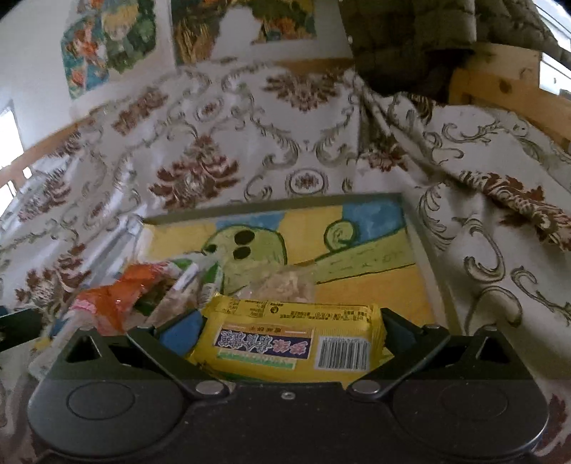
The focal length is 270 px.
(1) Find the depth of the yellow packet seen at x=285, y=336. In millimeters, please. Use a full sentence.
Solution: The yellow packet seen at x=285, y=336 has a depth from the camera of 113 mm.
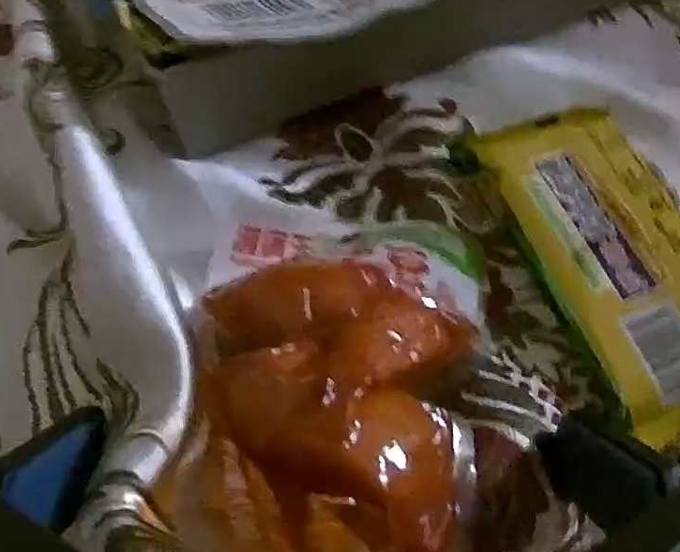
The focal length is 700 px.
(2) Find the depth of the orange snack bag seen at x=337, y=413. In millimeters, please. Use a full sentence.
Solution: The orange snack bag seen at x=337, y=413 has a depth from the camera of 126 mm.
